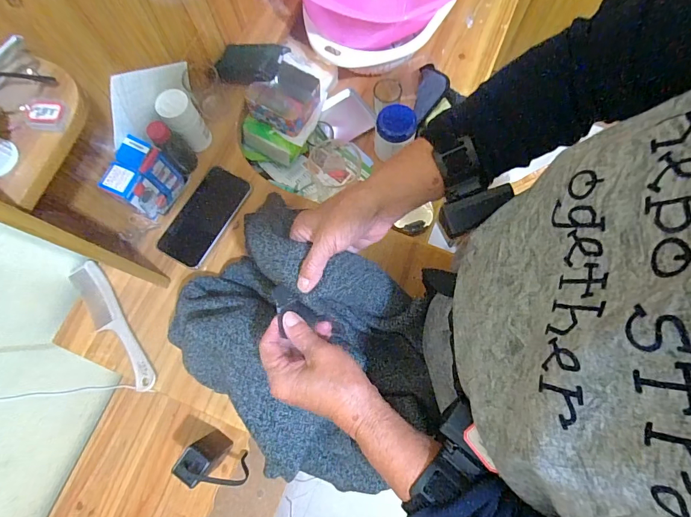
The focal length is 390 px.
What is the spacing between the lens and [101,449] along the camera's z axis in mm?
762

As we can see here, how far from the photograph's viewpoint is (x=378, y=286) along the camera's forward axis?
0.428 meters

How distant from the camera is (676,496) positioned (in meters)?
0.165

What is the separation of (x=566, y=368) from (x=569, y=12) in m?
1.314

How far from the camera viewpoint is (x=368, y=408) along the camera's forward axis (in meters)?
0.324

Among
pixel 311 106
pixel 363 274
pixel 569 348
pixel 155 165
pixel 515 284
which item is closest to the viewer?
pixel 569 348

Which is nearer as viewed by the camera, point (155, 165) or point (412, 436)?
point (412, 436)

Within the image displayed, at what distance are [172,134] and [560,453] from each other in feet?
1.967

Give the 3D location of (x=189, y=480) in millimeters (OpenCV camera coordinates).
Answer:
(-254, 363, 629)

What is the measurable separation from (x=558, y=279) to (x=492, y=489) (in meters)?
0.163

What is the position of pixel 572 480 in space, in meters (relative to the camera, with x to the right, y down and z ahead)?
(0.122, 0.120, 0.208)

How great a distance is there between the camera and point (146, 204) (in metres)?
0.572

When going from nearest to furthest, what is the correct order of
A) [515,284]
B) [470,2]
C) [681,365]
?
[681,365] < [515,284] < [470,2]

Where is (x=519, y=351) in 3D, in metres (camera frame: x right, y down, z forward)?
(0.123, 0.066, 0.272)

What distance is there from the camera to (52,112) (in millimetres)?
336

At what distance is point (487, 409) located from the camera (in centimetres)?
28.8

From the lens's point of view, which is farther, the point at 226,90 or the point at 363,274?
the point at 226,90

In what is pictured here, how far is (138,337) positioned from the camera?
1.837ft

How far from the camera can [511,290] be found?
0.947 ft

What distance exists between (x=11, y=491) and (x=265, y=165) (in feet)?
2.317

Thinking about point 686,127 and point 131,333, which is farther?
point 131,333

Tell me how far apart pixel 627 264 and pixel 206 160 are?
58.8cm

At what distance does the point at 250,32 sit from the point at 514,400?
0.723 metres
